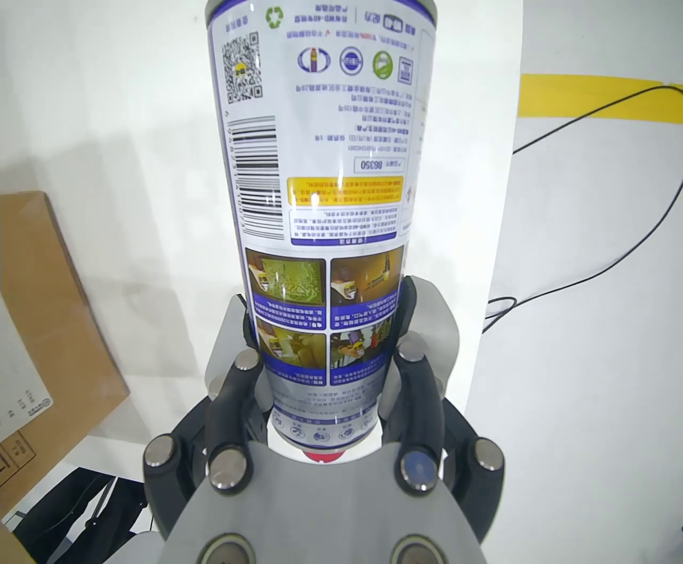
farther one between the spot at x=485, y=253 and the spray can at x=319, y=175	the spot at x=485, y=253
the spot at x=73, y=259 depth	23.9 centimetres
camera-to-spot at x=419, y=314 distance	9.0 centimetres
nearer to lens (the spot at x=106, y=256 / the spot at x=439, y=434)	the spot at x=439, y=434
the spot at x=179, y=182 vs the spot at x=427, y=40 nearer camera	the spot at x=427, y=40
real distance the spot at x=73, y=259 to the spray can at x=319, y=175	30.6 centimetres
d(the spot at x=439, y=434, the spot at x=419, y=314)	3.8 centimetres
